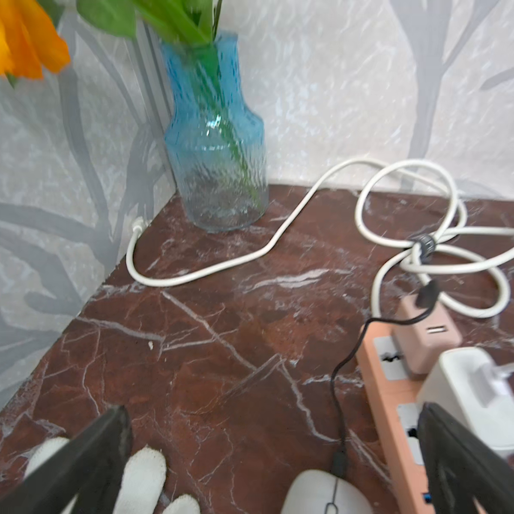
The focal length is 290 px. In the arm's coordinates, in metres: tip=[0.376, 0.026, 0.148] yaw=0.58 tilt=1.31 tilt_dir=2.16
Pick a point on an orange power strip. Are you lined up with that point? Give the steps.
Orange power strip: pixel (383, 401)
Spot straight below the gripper: (282, 502)
Offset right in the picture ≈ 0.070 m
Offset up in the picture ≈ 0.049 m
Picture right, in the arm's axes = (cos(yaw), sin(yaw)) = (cos(0.58), sin(0.58)) = (0.836, 0.548)
Picture up, in the arm's axes = (-sin(yaw), cos(yaw)) = (-0.548, 0.836)
Move = offset right × picture right + offset up × picture up = 0.070 × (0.836, 0.548) + 0.049 × (-0.548, 0.836) = (0.032, 0.079) m
Target = tip + move = (0.376, 0.026) + (0.032, 0.079) = (0.408, 0.105) m
Length of the move = √(0.032² + 0.079²) = 0.085 m
Lined up (within 0.02 m)? 0.085 ≥ 0.02, so no
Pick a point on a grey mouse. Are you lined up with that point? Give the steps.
Grey mouse: pixel (327, 491)
Spot straight below the gripper: (282, 502)
Offset right in the picture ≈ 0.027 m
Offset up in the picture ≈ 0.005 m
Picture right, in the arm's axes = (cos(yaw), sin(yaw)) = (cos(0.58), sin(0.58)) = (0.836, 0.548)
Picture up, in the arm's axes = (-sin(yaw), cos(yaw)) = (-0.548, 0.836)
Move = offset right × picture right + offset up × picture up = 0.027 × (0.836, 0.548) + 0.005 × (-0.548, 0.836) = (0.020, 0.019) m
Target = tip + move = (0.376, 0.026) + (0.020, 0.019) = (0.396, 0.045) m
Length of the move = √(0.020² + 0.019²) = 0.028 m
Lined up (within 0.02 m)? 0.028 ≥ 0.02, so no
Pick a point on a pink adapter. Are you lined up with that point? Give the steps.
Pink adapter: pixel (425, 339)
Spot straight below the gripper: (282, 502)
Offset right in the picture ≈ 0.092 m
Offset up in the picture ≈ 0.064 m
Picture right, in the arm's axes = (cos(yaw), sin(yaw)) = (cos(0.58), sin(0.58)) = (0.836, 0.548)
Picture up, in the arm's axes = (-sin(yaw), cos(yaw)) = (-0.548, 0.836)
Move = offset right × picture right + offset up × picture up = 0.092 × (0.836, 0.548) + 0.064 × (-0.548, 0.836) = (0.042, 0.104) m
Target = tip + move = (0.376, 0.026) + (0.042, 0.104) = (0.418, 0.130) m
Length of the move = √(0.042² + 0.104²) = 0.112 m
Lined up (within 0.02 m)? 0.112 ≥ 0.02, so no
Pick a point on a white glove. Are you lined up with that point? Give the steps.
White glove: pixel (141, 480)
Spot straight below the gripper: (282, 502)
Offset right in the picture ≈ -0.098 m
Offset up in the picture ≈ 0.015 m
Picture right, in the arm's axes = (cos(yaw), sin(yaw)) = (cos(0.58), sin(0.58)) = (0.836, 0.548)
Picture up, in the arm's axes = (-sin(yaw), cos(yaw)) = (-0.548, 0.836)
Move = offset right × picture right + offset up × picture up = -0.098 × (0.836, 0.548) + 0.015 × (-0.548, 0.836) = (-0.090, -0.041) m
Target = tip + move = (0.376, 0.026) + (-0.090, -0.041) = (0.286, -0.015) m
Length of the move = √((-0.090)² + (-0.041)²) = 0.099 m
Lined up (within 0.02 m)? 0.099 ≥ 0.02, so no
